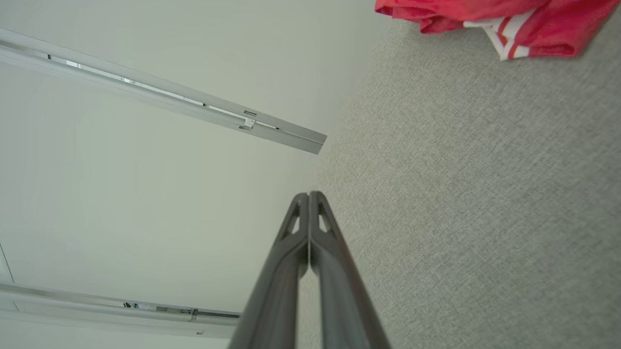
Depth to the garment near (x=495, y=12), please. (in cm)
14.4 centimetres
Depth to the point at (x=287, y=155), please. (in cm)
84.5 centimetres
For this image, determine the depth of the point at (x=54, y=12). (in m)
0.559 metres
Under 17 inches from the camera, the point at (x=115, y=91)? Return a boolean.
false
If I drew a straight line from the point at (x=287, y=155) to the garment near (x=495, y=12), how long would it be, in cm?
72.4 centimetres
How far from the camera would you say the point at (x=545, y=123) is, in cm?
13.7 centimetres
